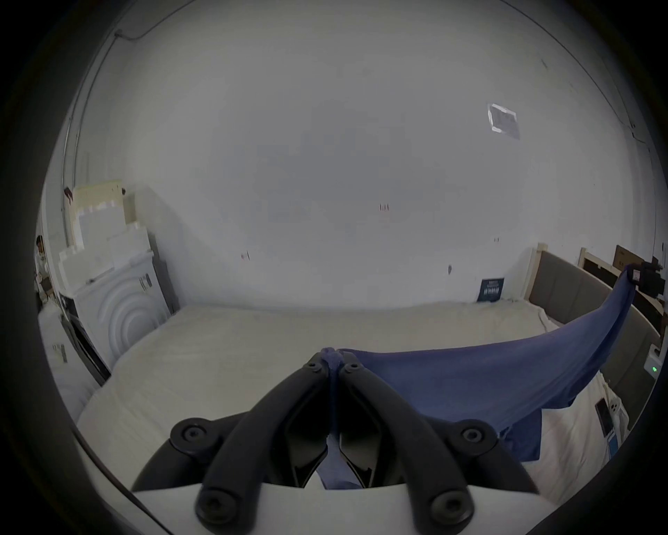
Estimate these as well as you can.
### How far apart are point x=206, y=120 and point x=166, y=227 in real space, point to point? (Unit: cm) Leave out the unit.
63.9

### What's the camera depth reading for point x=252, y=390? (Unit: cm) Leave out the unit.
47.2

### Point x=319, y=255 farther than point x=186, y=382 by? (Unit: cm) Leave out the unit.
41.2

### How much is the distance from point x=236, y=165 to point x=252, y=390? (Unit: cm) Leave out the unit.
88.2

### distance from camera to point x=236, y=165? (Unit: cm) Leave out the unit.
73.8

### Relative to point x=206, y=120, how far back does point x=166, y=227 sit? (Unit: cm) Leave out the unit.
21.6

